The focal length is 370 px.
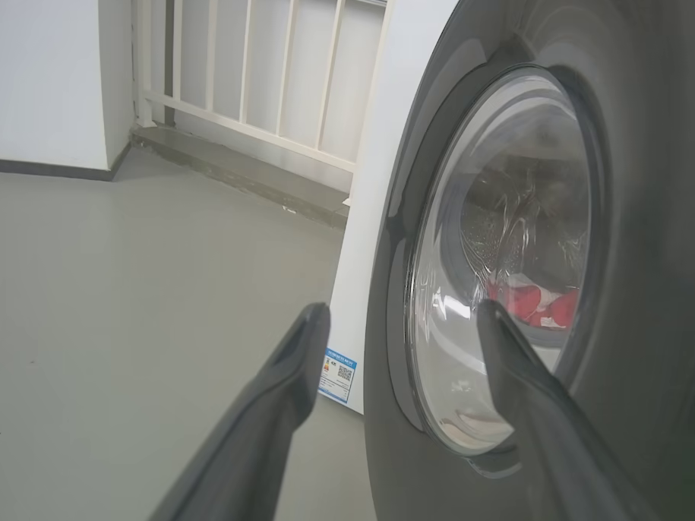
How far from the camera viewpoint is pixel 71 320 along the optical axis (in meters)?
0.86

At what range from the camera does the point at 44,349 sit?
2.539 ft

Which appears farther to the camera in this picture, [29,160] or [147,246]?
[29,160]

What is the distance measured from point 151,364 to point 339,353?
392 millimetres

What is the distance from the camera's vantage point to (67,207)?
53.34 inches

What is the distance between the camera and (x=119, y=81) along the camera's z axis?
1.72 m

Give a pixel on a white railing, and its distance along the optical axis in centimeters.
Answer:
[247, 71], 168.6 centimeters

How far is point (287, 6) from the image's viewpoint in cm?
150.6

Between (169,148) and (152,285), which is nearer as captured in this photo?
(152,285)

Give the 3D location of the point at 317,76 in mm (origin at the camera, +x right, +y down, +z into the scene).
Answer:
(-114, -746, 1554)

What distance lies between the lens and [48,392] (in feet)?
2.25

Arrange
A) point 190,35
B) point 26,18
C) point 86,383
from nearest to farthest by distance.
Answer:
point 86,383 → point 26,18 → point 190,35

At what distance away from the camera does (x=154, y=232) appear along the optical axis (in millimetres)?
1298

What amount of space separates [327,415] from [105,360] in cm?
45.0

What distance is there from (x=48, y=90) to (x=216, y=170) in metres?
0.62

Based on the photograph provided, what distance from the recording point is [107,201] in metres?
1.45

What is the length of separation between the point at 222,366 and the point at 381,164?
55.6cm

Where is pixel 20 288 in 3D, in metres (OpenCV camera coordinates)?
(-0.748, 0.065, 0.931)
